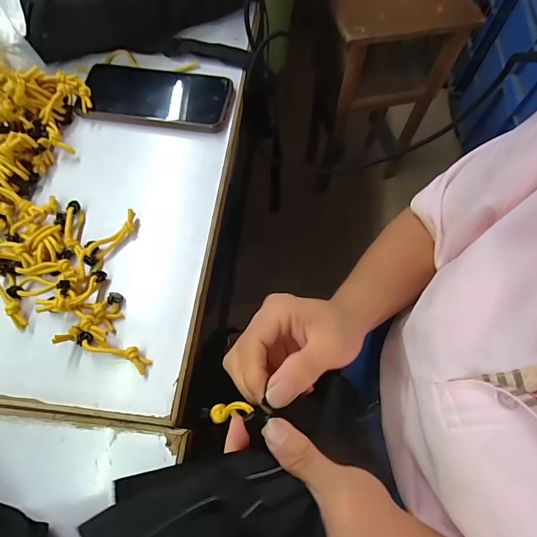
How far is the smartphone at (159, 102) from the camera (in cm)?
37.7
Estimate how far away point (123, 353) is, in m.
0.268
